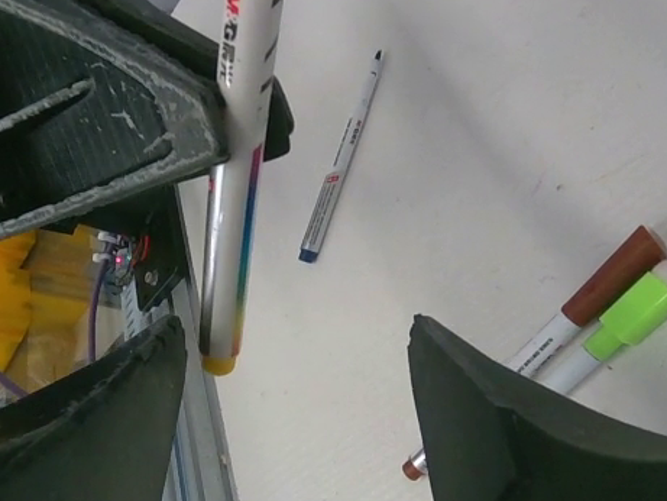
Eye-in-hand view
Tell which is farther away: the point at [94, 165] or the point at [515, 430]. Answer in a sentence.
Of the pair the point at [94, 165] and the point at [515, 430], the one farther out is the point at [94, 165].
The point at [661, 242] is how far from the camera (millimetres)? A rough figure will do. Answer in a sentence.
Along the camera's viewing axis, the point at [661, 242] is 206 millimetres out.
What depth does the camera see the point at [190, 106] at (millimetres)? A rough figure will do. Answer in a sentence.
The camera sees the point at [190, 106] at a depth of 101 millimetres.
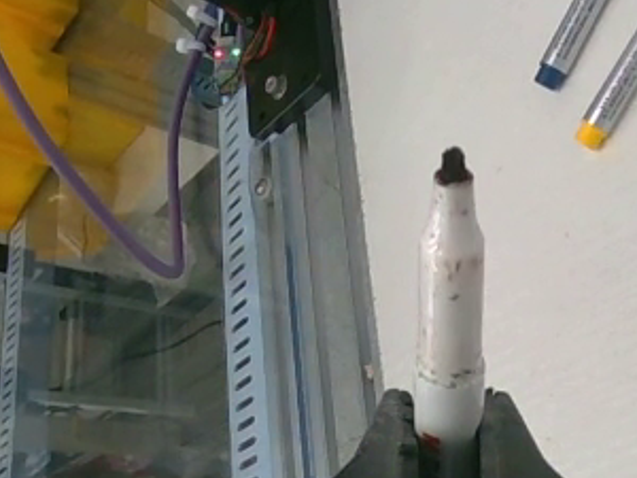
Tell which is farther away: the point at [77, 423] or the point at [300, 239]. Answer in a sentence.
Of the pair the point at [77, 423] and the point at [300, 239], the one farther out is the point at [77, 423].
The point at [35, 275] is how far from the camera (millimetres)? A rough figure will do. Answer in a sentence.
Along the camera's viewing axis, the point at [35, 275] is 773 millimetres out.
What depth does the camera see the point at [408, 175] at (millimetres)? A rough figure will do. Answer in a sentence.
The camera sees the point at [408, 175] at a depth of 369 millimetres.
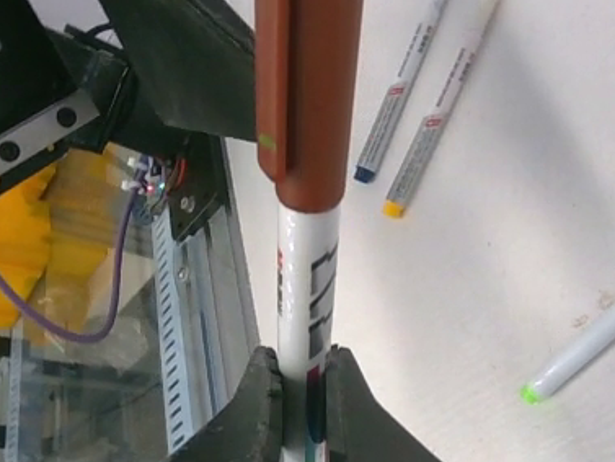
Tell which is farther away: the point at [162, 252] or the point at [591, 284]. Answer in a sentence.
Of the pair the point at [162, 252] and the point at [591, 284], the one farther out is the point at [162, 252].
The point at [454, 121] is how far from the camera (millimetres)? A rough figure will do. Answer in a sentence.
Along the camera's viewing axis, the point at [454, 121] is 324 millimetres out.
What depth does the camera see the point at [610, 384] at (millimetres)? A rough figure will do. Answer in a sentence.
The camera sees the point at [610, 384] at a depth of 226 millimetres.
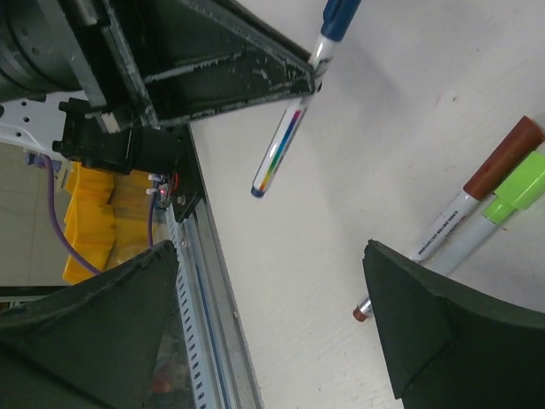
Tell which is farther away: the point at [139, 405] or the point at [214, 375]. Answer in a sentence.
Of the pair the point at [139, 405] and the point at [214, 375], the one farther out is the point at [214, 375].
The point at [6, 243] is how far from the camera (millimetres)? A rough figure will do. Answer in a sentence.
Along the camera's viewing axis, the point at [6, 243] is 2319 millimetres out.
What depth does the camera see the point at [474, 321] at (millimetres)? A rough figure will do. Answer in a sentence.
The camera sees the point at [474, 321] at a depth of 69 millimetres.
